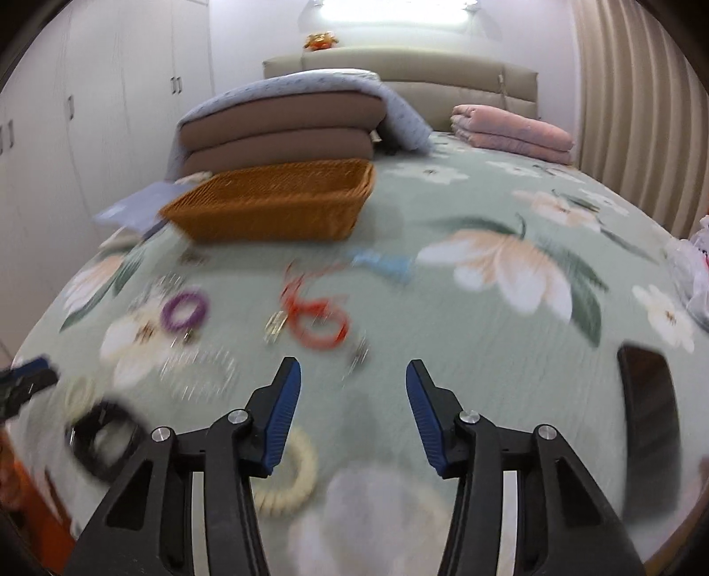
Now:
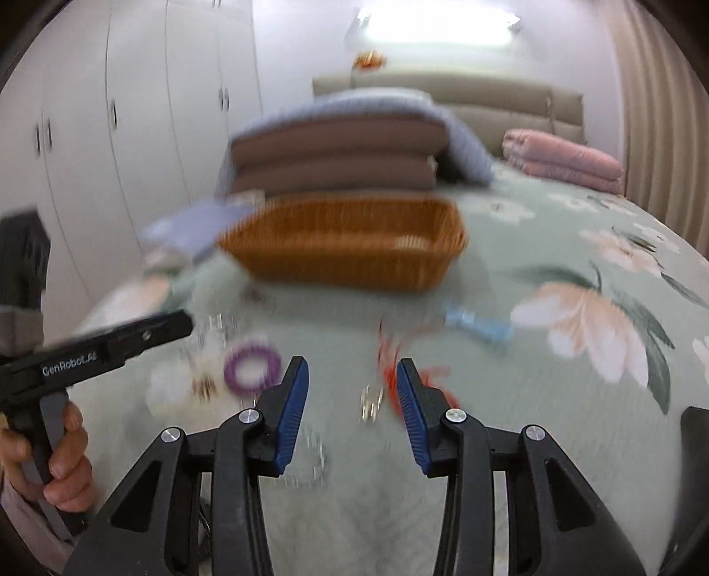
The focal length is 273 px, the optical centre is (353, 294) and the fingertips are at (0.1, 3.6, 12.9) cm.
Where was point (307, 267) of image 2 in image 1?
[236, 227]
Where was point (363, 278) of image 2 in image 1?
[282, 231]
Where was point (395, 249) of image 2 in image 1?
[307, 200]
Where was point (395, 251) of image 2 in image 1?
[302, 200]
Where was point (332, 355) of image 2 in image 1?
[249, 294]
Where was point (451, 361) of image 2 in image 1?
[351, 290]
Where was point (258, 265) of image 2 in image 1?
[195, 229]
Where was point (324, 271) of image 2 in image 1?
[248, 226]
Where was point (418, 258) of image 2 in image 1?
[324, 206]
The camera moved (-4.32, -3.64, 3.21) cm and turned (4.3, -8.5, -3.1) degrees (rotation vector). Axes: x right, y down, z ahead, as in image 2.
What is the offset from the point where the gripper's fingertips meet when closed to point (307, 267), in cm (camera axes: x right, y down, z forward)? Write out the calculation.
In image 1: (236, 227)
Lens distortion: too large to triangulate
Depth by eye ≈ 28.3 cm
Right of the camera ≈ -4.9 cm
Down from the camera ≈ -2.9 cm
Offset = (right, down, depth) - fingertips = (-4.9, -2.9, 28.3) - (0.1, 3.6, 12.9) = (-5.0, -6.5, 15.4) cm
Between the fingers? no
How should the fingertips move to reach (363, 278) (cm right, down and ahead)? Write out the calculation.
In image 1: (282, 231)
Lens distortion: too large to triangulate
Depth by eye ≈ 27.7 cm
Right of the camera = (x - centre x) · depth / focal length = (363 - 353) · 27.7 / 273 = 1.0 cm
Down from the camera = (y - centre y) · depth / focal length = (278 - 294) · 27.7 / 273 = -1.6 cm
Offset = (right, down, depth) - fingertips = (1.0, -1.6, 27.7) - (0.1, 3.6, 12.9) = (0.9, -5.2, 14.8) cm
Between the fingers? no
